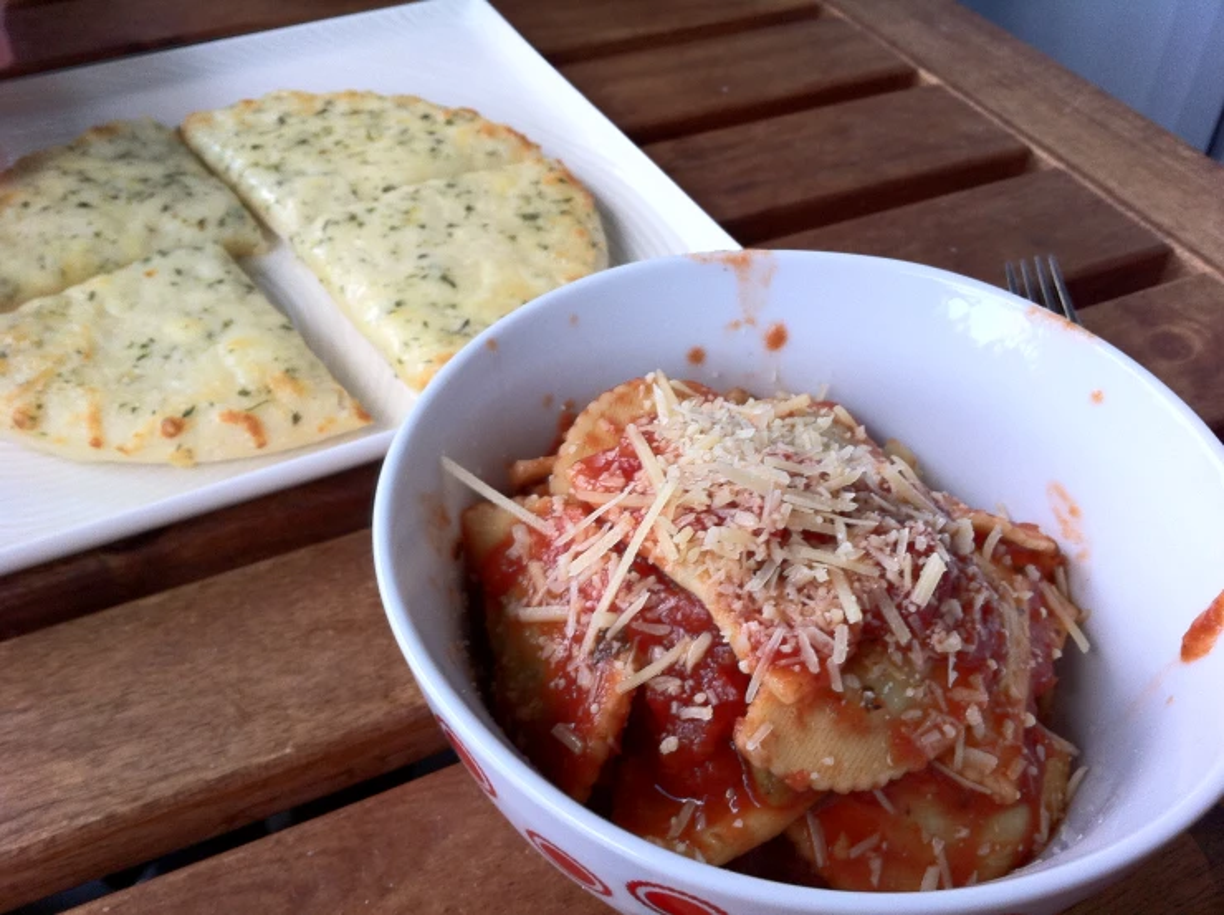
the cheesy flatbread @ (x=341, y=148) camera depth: 591 mm
